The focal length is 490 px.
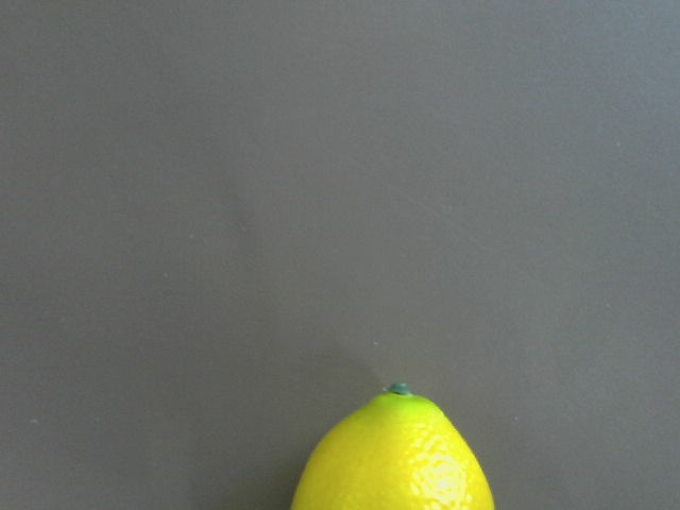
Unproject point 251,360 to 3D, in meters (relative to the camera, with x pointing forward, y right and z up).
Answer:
(0.180, -0.032, -0.038)

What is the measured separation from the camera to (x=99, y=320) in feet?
0.568

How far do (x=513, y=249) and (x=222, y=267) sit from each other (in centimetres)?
11.0

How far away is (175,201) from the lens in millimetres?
175

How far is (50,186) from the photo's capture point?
17.0 centimetres

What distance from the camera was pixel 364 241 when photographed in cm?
18.3

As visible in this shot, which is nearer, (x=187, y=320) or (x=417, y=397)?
(x=417, y=397)

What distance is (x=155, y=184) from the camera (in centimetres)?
17.4

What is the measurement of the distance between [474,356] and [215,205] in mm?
112

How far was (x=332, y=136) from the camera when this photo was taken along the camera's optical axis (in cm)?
18.1

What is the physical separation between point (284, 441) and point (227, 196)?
9.2 cm

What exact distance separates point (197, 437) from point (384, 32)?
16.3 centimetres

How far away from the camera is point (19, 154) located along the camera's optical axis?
0.553 feet

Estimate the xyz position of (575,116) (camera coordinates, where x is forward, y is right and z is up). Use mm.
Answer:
(192, 91, 55)

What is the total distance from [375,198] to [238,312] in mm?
66

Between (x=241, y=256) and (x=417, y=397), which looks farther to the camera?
(x=241, y=256)

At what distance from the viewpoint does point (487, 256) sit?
18.9 cm

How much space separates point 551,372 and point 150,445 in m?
0.153

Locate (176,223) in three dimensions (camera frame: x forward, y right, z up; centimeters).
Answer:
(17.5, -5.8, 1.2)

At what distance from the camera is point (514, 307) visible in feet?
0.626
